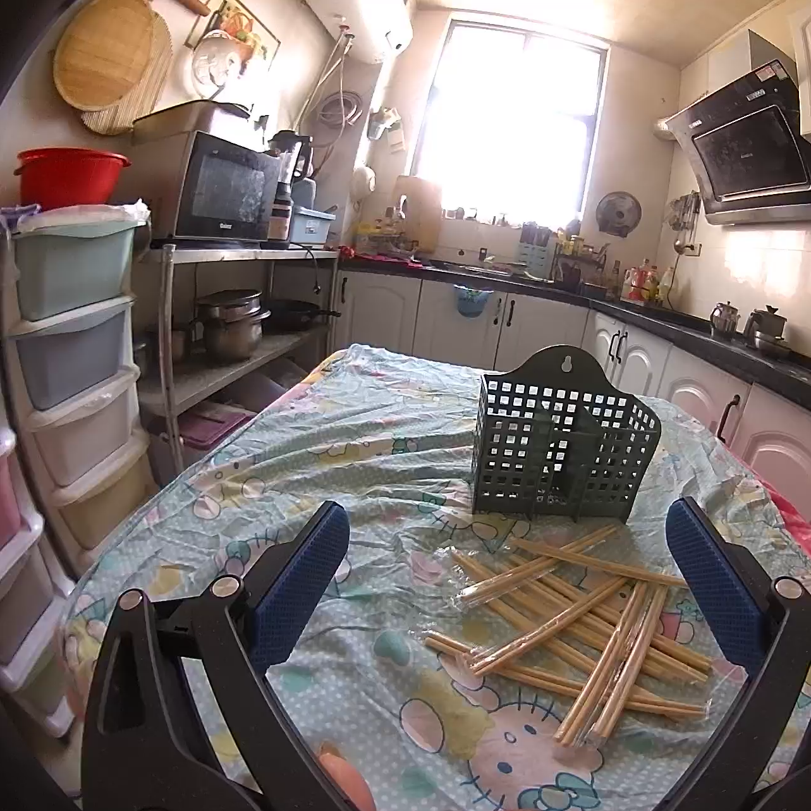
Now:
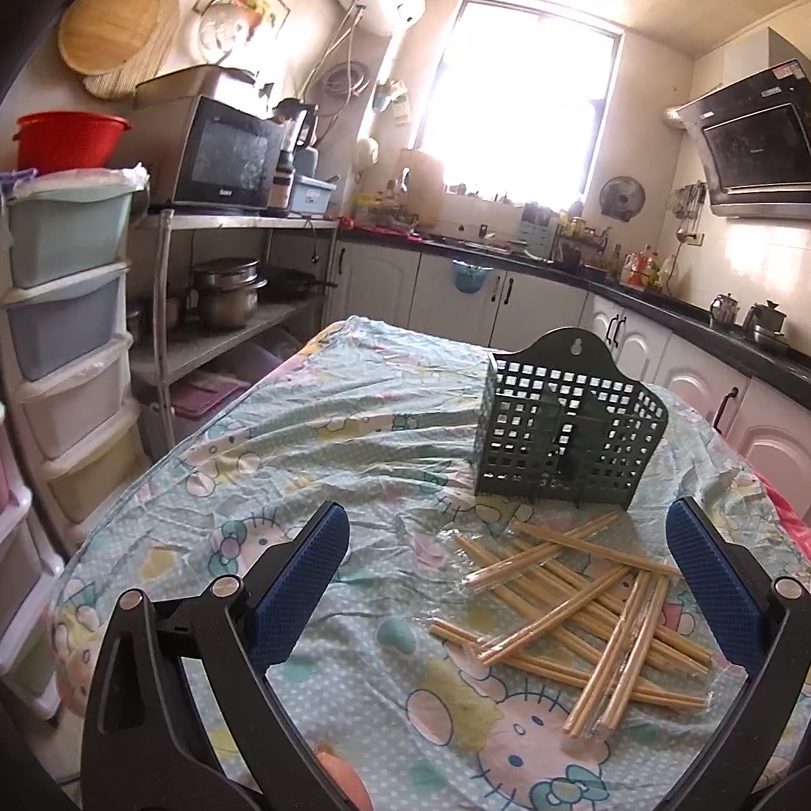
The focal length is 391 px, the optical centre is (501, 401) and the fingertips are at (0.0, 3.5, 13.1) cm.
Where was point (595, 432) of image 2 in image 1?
[589, 447]
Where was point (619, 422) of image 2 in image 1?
[613, 436]
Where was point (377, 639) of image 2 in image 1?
[373, 651]
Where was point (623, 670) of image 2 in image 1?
[618, 679]
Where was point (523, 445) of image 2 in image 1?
[518, 463]
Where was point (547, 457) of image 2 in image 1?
[543, 474]
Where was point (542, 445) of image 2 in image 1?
[536, 462]
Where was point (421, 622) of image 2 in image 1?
[416, 635]
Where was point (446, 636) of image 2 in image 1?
[441, 648]
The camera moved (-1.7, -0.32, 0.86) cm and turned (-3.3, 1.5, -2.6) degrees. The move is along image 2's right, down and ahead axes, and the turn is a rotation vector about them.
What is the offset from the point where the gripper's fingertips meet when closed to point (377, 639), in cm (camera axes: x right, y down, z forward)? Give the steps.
In image 1: (373, 651)
Lens distortion: too large to triangulate
Depth by eye ≈ 19.8 cm
Right of the camera ≈ -7.6 cm
Down from the camera ≈ 14.5 cm
Offset = (right, down, depth) − fingertips = (-7.6, 14.5, 19.8) − (0.0, 3.5, 13.1) = (-7.6, 11.0, 6.7) cm
Would the fingertips close on that exact spot? no
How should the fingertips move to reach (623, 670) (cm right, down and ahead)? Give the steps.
In image 1: (618, 679)
Lens distortion: too large to triangulate
Depth by eye ≈ 19.8 cm
Right of the camera ≈ 7.8 cm
Down from the camera ≈ 17.3 cm
Offset = (right, down, depth) − fingertips = (7.8, 17.3, 19.8) − (0.0, 3.5, 13.1) = (7.8, 13.8, 6.7) cm
Would the fingertips close on that exact spot? no
